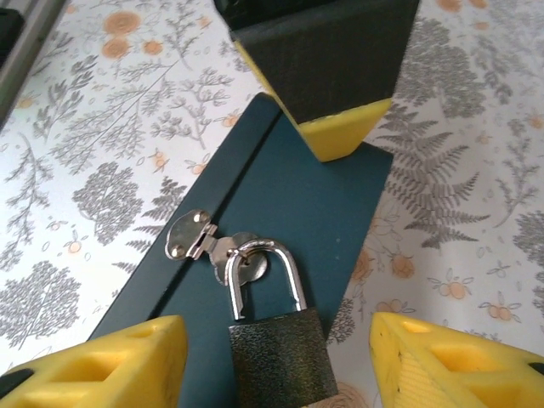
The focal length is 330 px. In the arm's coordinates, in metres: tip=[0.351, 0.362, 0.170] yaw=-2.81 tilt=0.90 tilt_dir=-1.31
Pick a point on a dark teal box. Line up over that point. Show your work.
Dark teal box: at (323, 204)
Where the gripper would land: (275, 334)
Offset right in the picture ~ 0.024 m
Offset up in the picture ~ 0.053 m
Picture right, in the arm's axes = (cos(yaw), sin(yaw)) = (cos(-2.81), sin(-2.81)) = (-0.946, -0.326)
Picture up, in the arm's axes = (-sin(yaw), cos(yaw)) = (0.326, -0.946)
Move = offset right * picture right + offset up * picture up = 0.024 * (-0.946, -0.326) + 0.053 * (0.326, -0.946) = (-0.005, -0.058) m
Target = tip + move = (0.351, 0.362) + (-0.005, -0.058) = (0.346, 0.304) m
Distance to move = sqrt((-0.005)**2 + (-0.058)**2) = 0.058 m
Lined up before moving (within 0.02 m)? 0.058 >= 0.02, so no
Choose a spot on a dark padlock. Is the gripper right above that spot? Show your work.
Dark padlock: at (277, 357)
Where the gripper would land: (275, 334)
Offset right in the picture ~ 0.001 m
Offset up in the picture ~ -0.007 m
Picture right, in the arm's axes = (cos(yaw), sin(yaw)) = (cos(-2.81), sin(-2.81)) = (-0.946, -0.326)
Picture up, in the arm's axes = (-sin(yaw), cos(yaw)) = (0.326, -0.946)
Move = offset right * picture right + offset up * picture up = 0.001 * (-0.946, -0.326) + (-0.007) * (0.326, -0.946) = (-0.003, 0.006) m
Target = tip + move = (0.351, 0.362) + (-0.003, 0.006) = (0.348, 0.368) m
Distance to move = sqrt((-0.003)**2 + 0.006**2) = 0.007 m
Lined up (within 0.02 m)? 0.007 < 0.02, so yes
